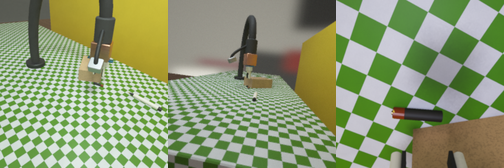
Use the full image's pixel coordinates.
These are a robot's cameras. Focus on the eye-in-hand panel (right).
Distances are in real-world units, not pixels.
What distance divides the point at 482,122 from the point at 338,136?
142 mm

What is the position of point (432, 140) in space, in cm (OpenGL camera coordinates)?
(1.0, -4.9, -15.1)

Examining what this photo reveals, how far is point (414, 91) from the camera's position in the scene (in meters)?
0.151

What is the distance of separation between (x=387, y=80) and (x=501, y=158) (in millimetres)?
103

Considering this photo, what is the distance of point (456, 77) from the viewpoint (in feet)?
0.476

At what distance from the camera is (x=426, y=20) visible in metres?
0.125

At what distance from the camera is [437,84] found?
5.82 inches

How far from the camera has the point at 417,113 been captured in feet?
0.494

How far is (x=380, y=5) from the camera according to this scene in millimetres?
119

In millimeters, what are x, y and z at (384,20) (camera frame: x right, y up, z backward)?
(-26, 45, -124)

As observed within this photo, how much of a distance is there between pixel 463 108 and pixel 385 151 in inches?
3.69

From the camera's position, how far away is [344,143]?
0.584ft

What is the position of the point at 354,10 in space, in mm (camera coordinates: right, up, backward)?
(-46, 52, -121)

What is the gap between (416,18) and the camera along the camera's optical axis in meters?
0.124

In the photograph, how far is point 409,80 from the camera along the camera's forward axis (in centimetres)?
14.6
